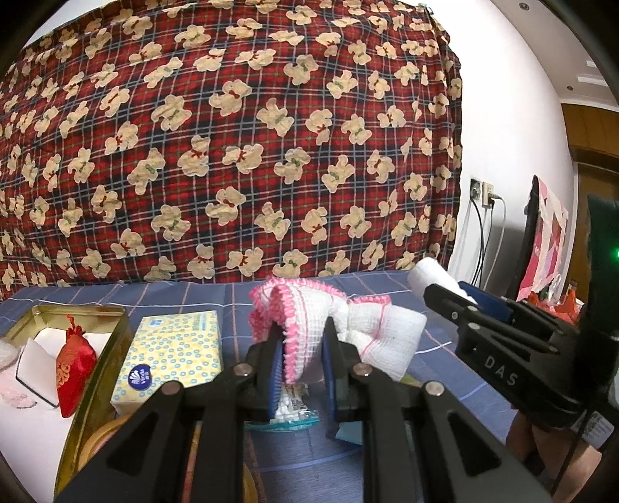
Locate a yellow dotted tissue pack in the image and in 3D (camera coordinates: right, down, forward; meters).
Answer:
[174, 356], at (-0.106, 0.076, 0.165)

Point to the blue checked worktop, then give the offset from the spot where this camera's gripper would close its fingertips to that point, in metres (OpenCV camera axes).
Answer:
(194, 296), offset (-0.190, 0.021, 0.251)

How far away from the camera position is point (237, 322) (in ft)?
1.065

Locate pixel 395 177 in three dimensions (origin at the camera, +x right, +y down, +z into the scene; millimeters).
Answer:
(213, -201, 488)

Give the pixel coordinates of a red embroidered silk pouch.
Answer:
(74, 360)

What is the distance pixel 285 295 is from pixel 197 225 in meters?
0.365

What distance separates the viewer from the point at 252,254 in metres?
0.470

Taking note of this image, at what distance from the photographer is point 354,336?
4.81 inches

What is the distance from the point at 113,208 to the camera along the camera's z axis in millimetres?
328

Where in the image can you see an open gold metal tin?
[103, 372]

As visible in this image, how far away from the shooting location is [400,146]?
467mm

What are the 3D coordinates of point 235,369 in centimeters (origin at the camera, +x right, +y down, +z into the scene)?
(-2.5, 3.9, 7.9)

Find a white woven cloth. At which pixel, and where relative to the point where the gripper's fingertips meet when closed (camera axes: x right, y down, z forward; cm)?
(306, 313), offset (0.2, -1.3, -2.6)

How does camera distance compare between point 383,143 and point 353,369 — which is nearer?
point 353,369

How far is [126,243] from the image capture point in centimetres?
36.1

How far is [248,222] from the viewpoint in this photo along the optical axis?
440 millimetres

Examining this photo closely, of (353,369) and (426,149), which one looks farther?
(426,149)

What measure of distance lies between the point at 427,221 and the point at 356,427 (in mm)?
579

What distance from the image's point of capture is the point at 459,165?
51.1cm

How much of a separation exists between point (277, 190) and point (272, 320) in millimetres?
372

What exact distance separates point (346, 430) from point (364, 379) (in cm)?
12.2

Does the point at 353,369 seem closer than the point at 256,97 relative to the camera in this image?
Yes
